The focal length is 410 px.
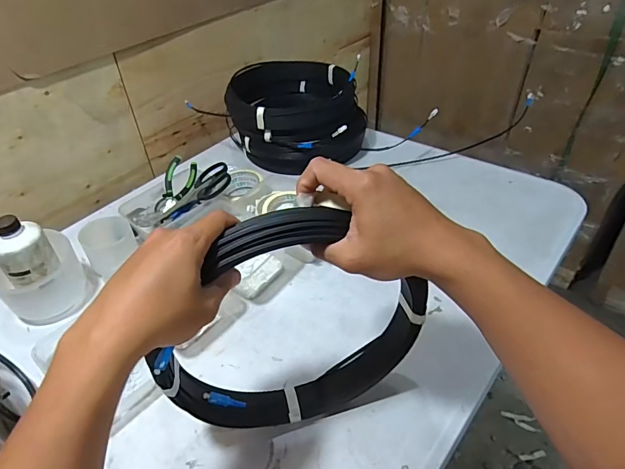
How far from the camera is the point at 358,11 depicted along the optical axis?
142.1cm

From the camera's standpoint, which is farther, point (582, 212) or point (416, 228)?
point (582, 212)

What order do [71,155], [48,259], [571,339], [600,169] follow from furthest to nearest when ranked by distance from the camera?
[600,169] → [71,155] → [48,259] → [571,339]

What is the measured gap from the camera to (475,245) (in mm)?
327

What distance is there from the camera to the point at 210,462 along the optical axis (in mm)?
458

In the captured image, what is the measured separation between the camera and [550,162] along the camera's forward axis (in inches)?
52.42

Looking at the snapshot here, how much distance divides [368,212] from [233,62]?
3.015 ft

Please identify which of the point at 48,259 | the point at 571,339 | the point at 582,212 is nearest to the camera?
the point at 571,339

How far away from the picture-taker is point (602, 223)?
1.350m

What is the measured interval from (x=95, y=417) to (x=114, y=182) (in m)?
0.829

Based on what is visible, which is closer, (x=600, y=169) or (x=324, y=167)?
(x=324, y=167)

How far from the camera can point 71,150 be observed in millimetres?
839

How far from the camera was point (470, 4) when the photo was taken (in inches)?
49.18

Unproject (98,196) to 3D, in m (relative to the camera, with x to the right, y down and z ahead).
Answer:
(-0.507, -0.091, 0.928)

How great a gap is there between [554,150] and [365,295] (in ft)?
3.291

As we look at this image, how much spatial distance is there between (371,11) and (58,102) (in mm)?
1111

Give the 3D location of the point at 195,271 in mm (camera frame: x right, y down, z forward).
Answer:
(-86, 27, 295)

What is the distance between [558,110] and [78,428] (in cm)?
139.8

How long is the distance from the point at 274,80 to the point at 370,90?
2.487 ft

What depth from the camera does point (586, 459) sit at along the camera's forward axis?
294 millimetres

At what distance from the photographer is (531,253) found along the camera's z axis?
68.6cm

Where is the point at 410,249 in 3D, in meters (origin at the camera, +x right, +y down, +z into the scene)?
(0.073, 0.012, 0.320)

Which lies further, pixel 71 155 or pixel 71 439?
pixel 71 155
